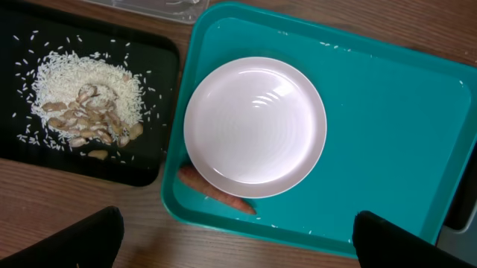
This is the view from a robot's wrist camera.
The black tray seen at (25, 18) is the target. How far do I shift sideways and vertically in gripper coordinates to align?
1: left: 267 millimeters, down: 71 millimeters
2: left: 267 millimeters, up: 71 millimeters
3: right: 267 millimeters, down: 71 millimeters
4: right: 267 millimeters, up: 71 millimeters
2
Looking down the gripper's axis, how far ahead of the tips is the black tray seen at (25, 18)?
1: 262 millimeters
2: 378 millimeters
1
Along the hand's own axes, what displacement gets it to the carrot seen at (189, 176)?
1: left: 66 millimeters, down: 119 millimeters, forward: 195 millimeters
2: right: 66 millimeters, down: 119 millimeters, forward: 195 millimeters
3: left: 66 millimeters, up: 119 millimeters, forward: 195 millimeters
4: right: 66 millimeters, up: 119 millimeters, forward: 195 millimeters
1
